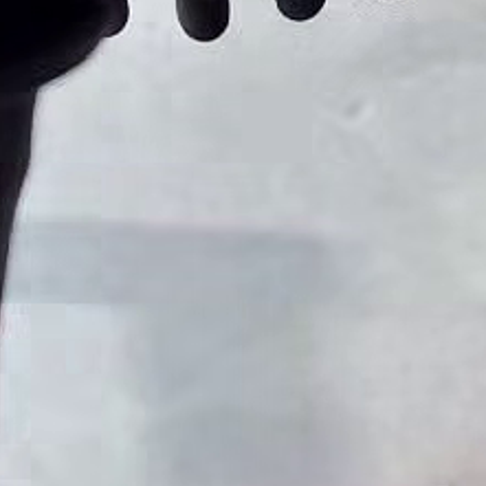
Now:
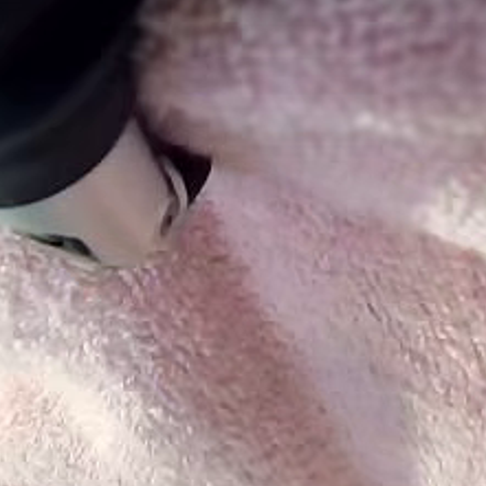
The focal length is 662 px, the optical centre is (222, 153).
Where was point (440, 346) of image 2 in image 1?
out of view
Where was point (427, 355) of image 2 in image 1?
out of view
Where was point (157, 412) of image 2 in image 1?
out of view
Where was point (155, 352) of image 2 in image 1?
out of view
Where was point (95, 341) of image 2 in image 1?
out of view
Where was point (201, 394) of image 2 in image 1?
out of view
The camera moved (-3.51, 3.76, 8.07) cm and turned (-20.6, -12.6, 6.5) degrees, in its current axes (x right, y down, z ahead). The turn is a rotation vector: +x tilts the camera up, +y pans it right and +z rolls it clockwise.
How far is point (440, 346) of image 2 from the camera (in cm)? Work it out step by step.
Match in image 1: out of view, so can't triangulate
Depth ≈ 10.4 cm
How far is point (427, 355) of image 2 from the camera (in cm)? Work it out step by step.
Match in image 1: out of view, so can't triangulate
Depth ≈ 10.5 cm
